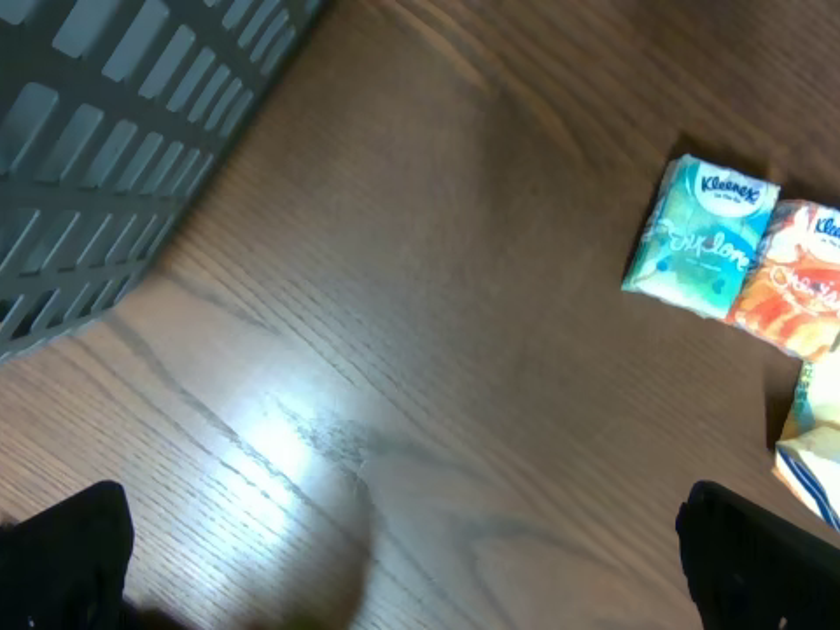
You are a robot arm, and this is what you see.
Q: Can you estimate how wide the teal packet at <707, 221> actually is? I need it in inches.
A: I'd put it at 2.1in.
